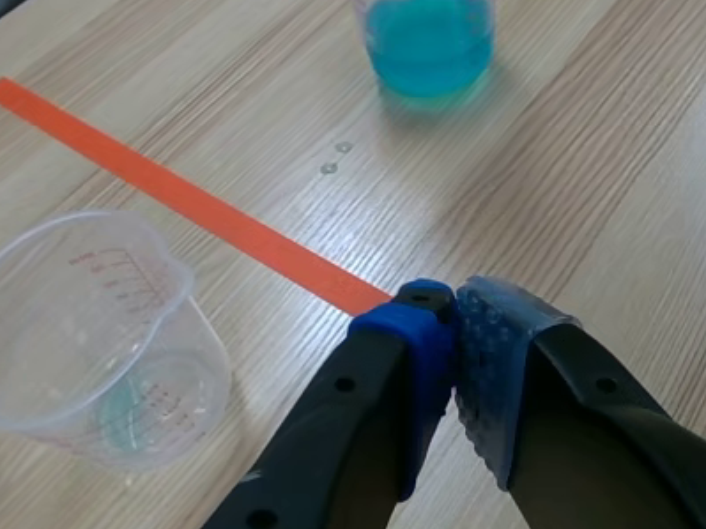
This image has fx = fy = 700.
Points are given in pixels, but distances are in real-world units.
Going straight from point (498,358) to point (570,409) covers 1.8cm.
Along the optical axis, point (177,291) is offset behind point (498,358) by 16.9cm.
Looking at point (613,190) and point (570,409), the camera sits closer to point (570,409).
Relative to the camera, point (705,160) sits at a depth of 36.4cm.
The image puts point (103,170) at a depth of 43.5cm.
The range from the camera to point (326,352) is 33.6cm.
